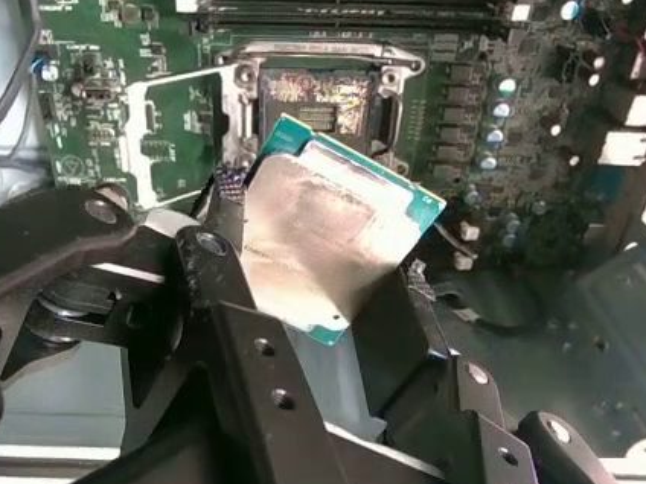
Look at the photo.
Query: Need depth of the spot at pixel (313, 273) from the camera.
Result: 15.1 centimetres.
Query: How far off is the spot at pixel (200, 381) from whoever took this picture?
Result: 8.7 centimetres.
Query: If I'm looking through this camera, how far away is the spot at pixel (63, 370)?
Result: 27.9 centimetres.
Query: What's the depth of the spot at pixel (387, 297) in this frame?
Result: 14.9 centimetres.
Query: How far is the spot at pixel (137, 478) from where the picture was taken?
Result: 6.3 centimetres.
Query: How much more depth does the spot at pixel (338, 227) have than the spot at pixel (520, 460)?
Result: 5.0 centimetres.
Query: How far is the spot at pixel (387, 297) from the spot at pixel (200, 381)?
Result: 7.1 centimetres.
